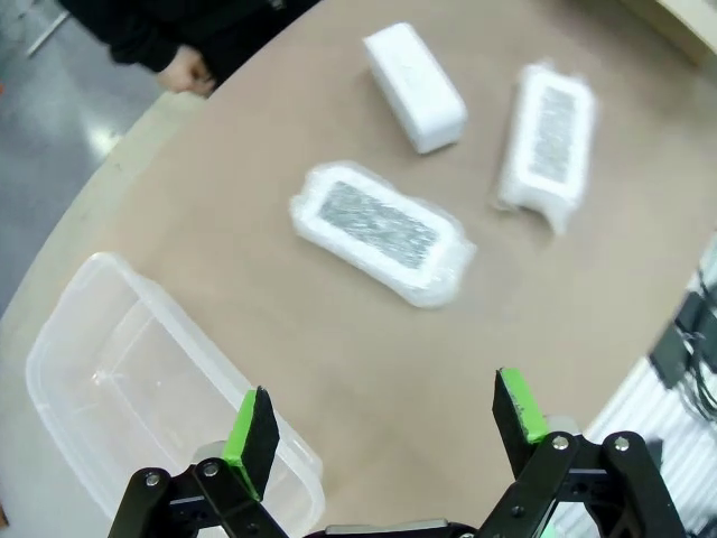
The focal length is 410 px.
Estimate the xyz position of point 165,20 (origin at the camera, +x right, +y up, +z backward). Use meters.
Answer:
(-0.291, 0.382, -0.478)

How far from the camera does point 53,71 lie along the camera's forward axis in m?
1.657

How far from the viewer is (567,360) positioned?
372 millimetres

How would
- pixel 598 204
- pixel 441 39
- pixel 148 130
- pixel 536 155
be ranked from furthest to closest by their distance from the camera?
pixel 148 130
pixel 441 39
pixel 598 204
pixel 536 155

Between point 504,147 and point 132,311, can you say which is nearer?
point 504,147

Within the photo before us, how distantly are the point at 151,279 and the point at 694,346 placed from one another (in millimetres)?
760

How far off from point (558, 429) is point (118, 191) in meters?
1.793

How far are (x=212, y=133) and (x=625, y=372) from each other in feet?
1.809

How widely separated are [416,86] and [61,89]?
7.393 ft

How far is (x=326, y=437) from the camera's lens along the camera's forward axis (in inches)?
15.46

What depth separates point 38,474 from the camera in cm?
133.9

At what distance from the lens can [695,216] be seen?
36.6cm

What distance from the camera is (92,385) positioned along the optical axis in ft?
1.391

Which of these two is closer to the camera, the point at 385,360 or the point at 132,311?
the point at 385,360

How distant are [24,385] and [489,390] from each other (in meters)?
2.056

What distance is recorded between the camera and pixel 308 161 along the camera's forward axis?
1.426ft

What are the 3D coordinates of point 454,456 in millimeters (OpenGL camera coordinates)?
(97, -184, -374)

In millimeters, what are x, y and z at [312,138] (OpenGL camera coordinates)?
(-52, 153, -438)

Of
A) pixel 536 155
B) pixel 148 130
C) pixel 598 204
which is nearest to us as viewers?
pixel 536 155

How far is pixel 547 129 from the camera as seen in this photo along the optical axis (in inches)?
13.92

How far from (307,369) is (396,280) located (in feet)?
0.441

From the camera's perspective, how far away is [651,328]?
0.361 m
